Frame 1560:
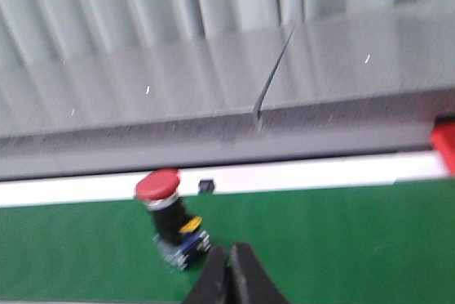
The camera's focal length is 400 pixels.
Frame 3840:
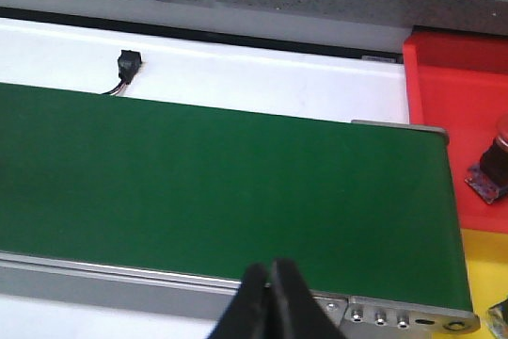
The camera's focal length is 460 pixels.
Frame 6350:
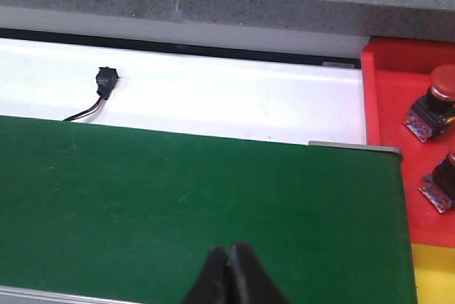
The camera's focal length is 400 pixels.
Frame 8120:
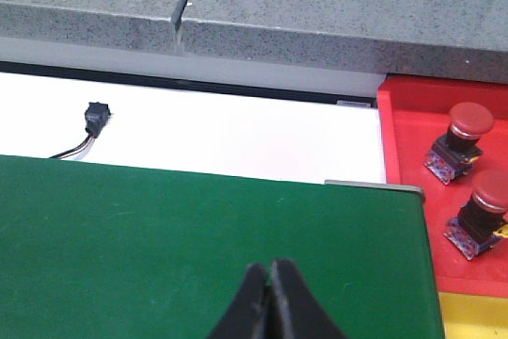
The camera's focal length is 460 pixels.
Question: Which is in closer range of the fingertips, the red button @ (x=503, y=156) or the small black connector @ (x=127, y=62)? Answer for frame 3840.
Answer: The red button.

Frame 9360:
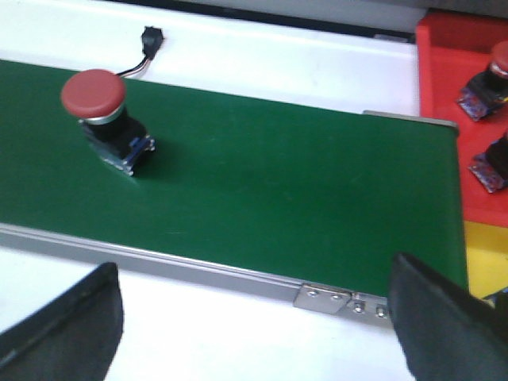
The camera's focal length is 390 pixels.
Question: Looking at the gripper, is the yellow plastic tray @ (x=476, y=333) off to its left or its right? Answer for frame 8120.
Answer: Right.

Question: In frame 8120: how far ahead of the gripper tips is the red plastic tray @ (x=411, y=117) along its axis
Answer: About 40.7 centimeters.

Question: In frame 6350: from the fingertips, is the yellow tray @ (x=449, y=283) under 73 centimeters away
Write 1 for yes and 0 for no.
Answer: 1

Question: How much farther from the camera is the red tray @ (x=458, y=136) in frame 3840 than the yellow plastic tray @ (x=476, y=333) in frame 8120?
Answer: 10.6 centimeters.

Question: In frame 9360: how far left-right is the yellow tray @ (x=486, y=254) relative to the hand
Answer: Right by 19.7 centimeters.

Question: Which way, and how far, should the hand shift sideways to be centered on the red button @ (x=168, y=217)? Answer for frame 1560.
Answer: Left by 4.9 centimeters.

